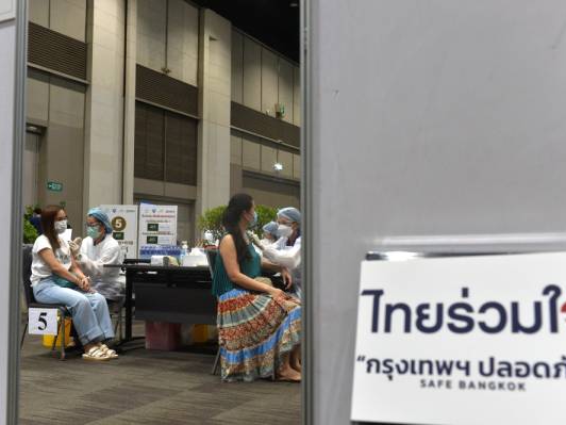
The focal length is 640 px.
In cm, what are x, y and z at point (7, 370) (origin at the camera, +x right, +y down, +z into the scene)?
(-95, 55, 221)

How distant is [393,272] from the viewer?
1.42m

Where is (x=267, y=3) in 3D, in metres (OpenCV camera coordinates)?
(-0.37, -4.99, 15.24)

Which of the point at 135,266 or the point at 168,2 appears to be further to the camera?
the point at 168,2

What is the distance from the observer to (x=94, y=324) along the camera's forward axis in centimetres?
508

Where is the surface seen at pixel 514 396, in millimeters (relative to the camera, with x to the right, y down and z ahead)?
(456, 363, 1256)

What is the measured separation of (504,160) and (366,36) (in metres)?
0.46

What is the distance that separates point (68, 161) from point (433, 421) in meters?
11.7

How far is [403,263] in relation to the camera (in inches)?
55.7

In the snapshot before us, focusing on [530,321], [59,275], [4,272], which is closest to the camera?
[530,321]

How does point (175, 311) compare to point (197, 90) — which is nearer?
point (175, 311)

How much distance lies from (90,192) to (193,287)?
7.56m

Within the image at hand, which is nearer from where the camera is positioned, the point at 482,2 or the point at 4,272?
the point at 482,2

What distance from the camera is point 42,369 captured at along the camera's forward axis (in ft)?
15.4

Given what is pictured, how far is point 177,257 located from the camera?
6709 millimetres

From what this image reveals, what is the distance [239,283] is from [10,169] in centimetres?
223

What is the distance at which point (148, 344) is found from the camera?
567 cm

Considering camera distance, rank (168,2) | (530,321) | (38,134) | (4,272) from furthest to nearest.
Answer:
(168,2) → (38,134) → (4,272) → (530,321)

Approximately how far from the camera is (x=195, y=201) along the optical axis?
15230 mm

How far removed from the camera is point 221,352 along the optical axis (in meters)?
4.47

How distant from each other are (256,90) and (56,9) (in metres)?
6.93

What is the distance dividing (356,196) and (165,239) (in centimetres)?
738

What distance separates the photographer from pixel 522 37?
142cm
